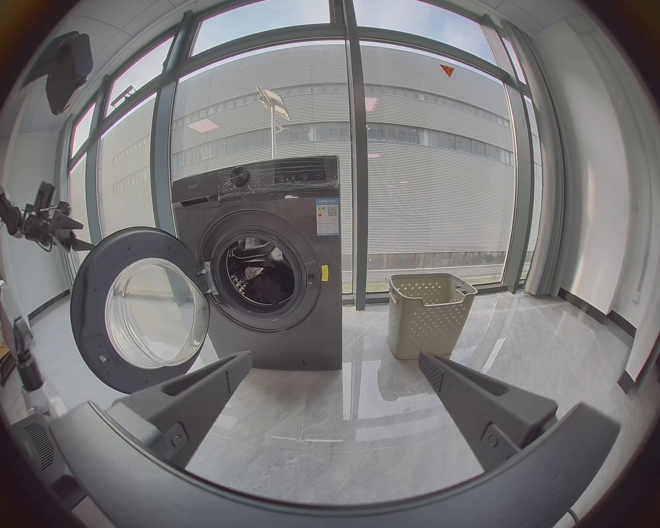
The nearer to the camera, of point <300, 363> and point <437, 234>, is point <300, 363>.
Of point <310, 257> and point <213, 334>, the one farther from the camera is point <213, 334>.
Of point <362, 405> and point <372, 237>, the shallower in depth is point <362, 405>.
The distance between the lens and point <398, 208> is 107.5 cm.
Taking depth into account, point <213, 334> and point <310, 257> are 55.6 cm apart.
